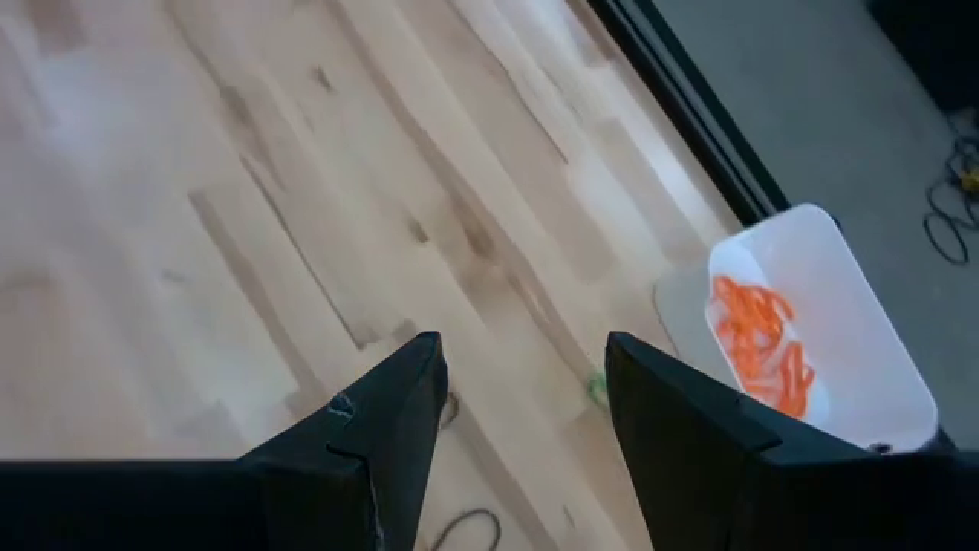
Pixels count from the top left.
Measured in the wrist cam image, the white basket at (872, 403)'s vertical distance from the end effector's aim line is 19cm down.
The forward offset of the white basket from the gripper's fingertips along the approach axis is 25cm.
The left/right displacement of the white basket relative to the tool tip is 31cm right.
